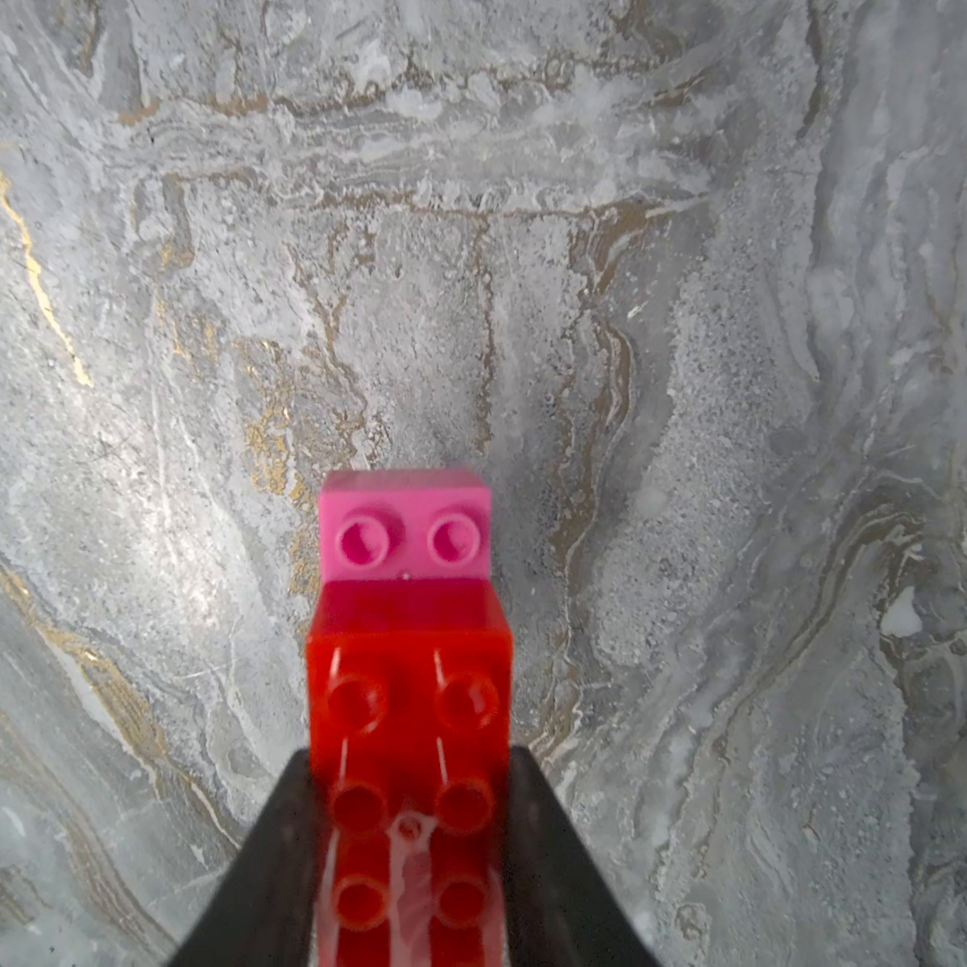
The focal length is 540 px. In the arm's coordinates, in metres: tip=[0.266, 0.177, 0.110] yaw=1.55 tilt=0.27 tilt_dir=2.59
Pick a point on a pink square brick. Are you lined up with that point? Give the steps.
Pink square brick: pixel (404, 521)
Spot straight below the gripper: (419, 782)
Offset right in the picture ≈ -0.002 m
Offset up in the picture ≈ 0.042 m
Picture right, in the arm's axes = (cos(yaw), sin(yaw)) = (cos(1.55), sin(1.55)) = (0.021, 1.000)
Picture up, in the arm's axes = (-sin(yaw), cos(yaw)) = (-1.000, 0.021)
Move = offset right × picture right + offset up × picture up = -0.002 × (0.021, 1.000) + 0.042 × (-1.000, 0.021) = (-0.042, -0.001) m
New position = tip + move = (0.266, 0.177) + (-0.042, -0.001) = (0.224, 0.176) m
Length of the move = √((-0.042)² + (-0.001)²) = 0.042 m
Lined up (within 0.02 m)? 0.042 ≥ 0.02, so no
